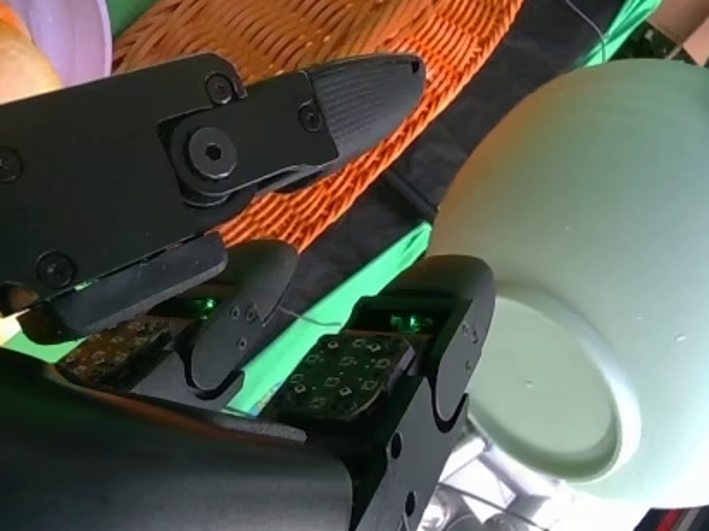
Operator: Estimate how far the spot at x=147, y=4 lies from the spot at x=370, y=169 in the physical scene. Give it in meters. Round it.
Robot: 0.18 m
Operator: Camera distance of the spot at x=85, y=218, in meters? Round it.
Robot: 0.07 m
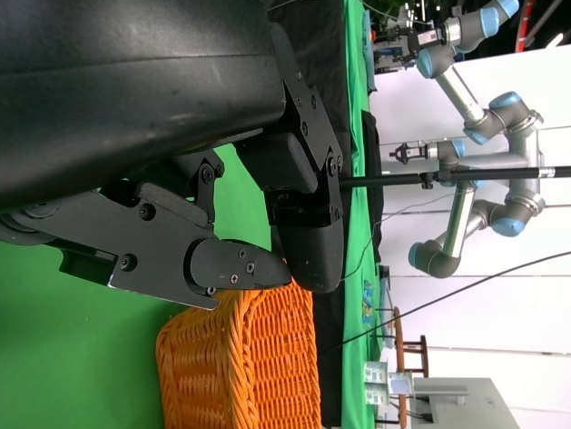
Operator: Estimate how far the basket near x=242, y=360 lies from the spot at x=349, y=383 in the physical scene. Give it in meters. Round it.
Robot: 0.76 m
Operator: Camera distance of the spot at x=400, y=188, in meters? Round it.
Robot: 2.04 m
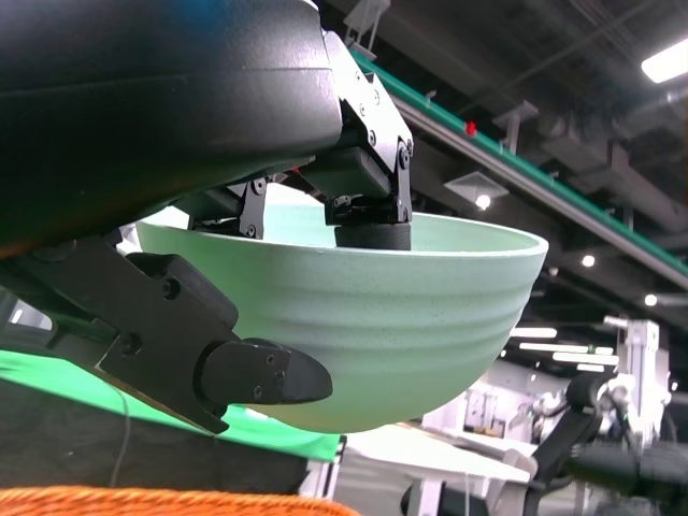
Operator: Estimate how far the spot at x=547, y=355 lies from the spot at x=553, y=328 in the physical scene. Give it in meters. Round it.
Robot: 0.59 m
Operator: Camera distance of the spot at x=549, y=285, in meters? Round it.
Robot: 6.56 m
